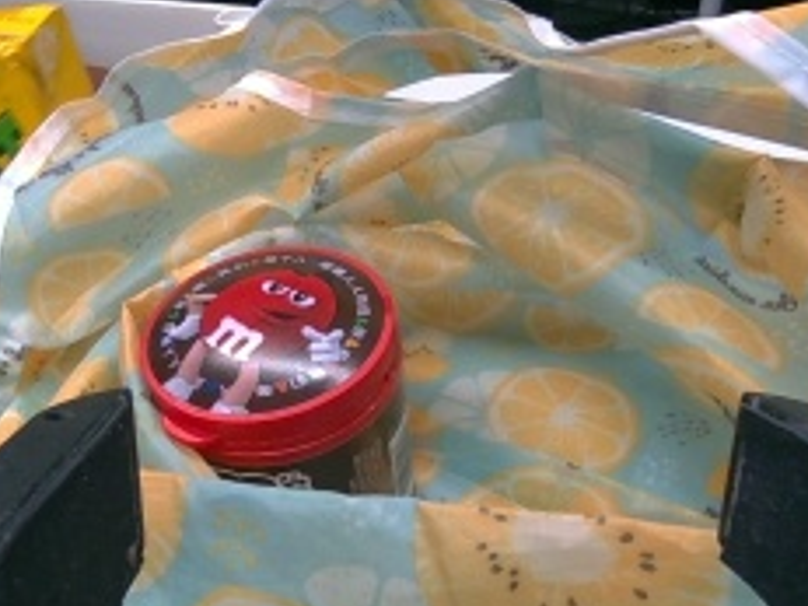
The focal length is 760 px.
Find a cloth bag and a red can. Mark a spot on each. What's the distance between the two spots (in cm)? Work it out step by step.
Cloth bag: at (746, 201), depth ≈ 17.3 cm
Red can: at (274, 359), depth ≈ 17.8 cm
Offset across the image ≈ 11.4 cm
Depth offset = 17.8 - 17.3 = 0.5 cm
Distance = sqrt(offset across the image^2 + depth offset^2) = sqrt(11.4^2 + 0.5^2) = 11.4 cm
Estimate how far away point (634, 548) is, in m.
0.117
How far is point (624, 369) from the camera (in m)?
0.261
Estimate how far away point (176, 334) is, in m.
0.189
